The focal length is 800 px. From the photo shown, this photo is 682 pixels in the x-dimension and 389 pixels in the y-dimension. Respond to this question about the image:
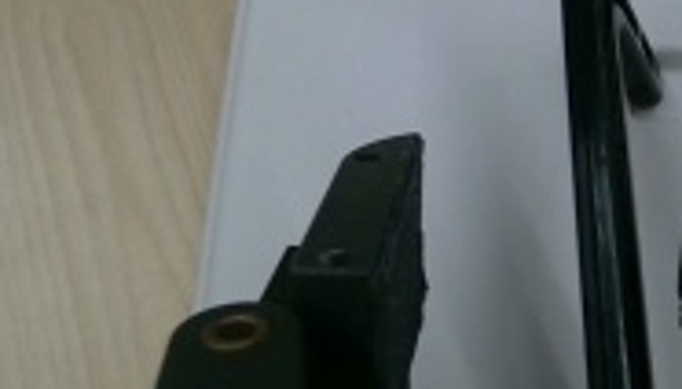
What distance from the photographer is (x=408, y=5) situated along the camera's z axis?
0.175 meters

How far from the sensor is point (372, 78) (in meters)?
0.170

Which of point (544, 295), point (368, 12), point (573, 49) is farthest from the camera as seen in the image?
point (368, 12)

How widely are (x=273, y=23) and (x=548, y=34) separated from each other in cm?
6.0

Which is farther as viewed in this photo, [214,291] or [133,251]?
[133,251]

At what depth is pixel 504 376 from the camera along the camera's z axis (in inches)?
5.71

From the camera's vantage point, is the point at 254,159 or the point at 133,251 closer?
the point at 254,159

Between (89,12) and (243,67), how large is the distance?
0.064 metres

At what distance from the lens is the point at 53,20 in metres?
0.218

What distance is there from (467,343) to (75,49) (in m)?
0.129

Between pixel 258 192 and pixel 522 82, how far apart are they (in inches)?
2.32

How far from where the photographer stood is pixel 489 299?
15.0 cm

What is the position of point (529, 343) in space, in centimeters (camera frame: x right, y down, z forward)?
(3.5, 2.8, 14.6)

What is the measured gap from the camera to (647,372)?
9.2cm

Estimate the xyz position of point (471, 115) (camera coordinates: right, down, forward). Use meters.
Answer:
(0.027, -0.016, 0.164)

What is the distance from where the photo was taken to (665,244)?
5.99 inches

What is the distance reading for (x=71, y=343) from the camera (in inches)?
7.34

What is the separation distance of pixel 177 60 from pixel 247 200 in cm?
6.1

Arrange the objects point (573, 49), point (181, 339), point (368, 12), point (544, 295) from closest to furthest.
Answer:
1. point (181, 339)
2. point (573, 49)
3. point (544, 295)
4. point (368, 12)

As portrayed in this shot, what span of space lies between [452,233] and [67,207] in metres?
0.095

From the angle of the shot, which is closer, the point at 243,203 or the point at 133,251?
the point at 243,203

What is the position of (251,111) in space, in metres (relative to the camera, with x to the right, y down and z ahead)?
(-0.018, -0.017, 0.171)

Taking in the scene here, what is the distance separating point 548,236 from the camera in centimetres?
15.3
